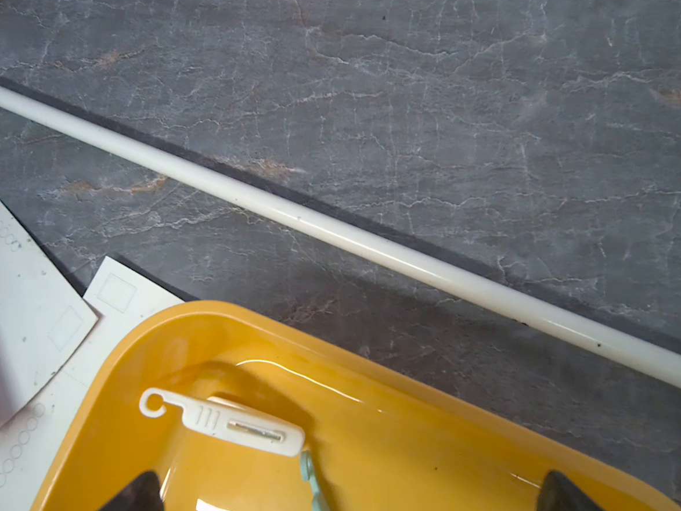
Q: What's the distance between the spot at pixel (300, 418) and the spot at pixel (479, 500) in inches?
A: 3.7 in
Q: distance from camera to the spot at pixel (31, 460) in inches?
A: 8.8 in
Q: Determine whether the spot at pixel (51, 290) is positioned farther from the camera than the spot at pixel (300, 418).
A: Yes
